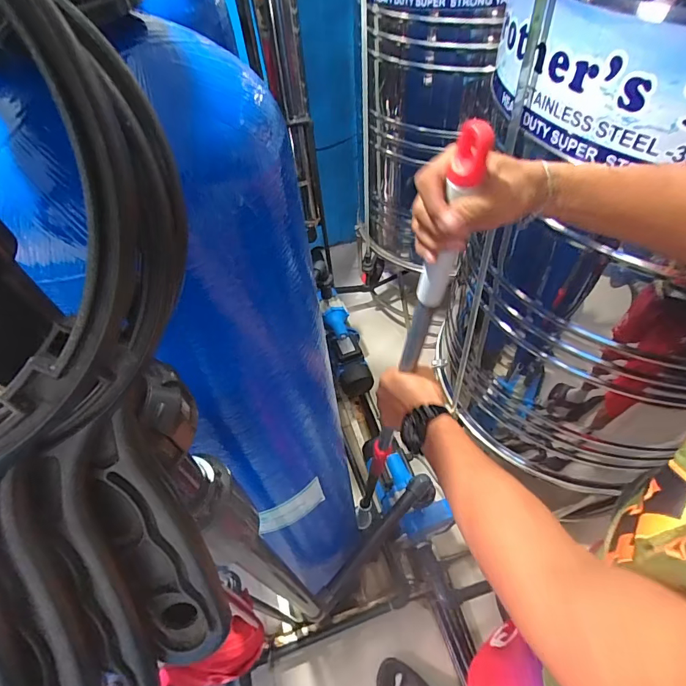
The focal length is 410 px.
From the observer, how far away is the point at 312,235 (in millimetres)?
1832

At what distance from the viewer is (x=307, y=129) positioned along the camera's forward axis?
1504 mm

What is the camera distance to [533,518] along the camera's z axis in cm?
37.2

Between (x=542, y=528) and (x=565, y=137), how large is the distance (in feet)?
1.654

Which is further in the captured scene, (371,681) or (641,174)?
(371,681)

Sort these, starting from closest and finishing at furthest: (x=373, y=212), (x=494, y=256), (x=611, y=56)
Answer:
(x=611, y=56), (x=494, y=256), (x=373, y=212)

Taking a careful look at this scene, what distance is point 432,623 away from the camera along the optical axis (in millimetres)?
1249

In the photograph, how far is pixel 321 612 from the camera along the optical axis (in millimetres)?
768

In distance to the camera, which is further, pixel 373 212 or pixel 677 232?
pixel 373 212

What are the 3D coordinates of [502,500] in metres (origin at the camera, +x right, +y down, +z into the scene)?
(0.155, 0.153, 0.399)

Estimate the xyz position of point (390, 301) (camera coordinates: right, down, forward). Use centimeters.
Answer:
(25.7, -22.4, 220.3)

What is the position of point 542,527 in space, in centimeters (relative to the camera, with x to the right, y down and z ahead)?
(17.4, 16.1, 36.0)

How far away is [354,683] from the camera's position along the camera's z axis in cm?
117.8

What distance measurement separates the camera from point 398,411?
22.78 inches

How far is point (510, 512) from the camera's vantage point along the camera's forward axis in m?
0.384

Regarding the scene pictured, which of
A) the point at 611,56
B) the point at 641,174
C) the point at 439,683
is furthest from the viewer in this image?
the point at 439,683

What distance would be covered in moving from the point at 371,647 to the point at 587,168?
1.364 meters

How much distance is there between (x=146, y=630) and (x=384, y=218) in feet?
5.399

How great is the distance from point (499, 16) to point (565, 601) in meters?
1.282

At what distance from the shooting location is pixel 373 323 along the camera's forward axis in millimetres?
2150

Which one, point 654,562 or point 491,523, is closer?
point 654,562

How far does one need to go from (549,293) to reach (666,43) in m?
0.461

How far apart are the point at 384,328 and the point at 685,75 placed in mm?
1726
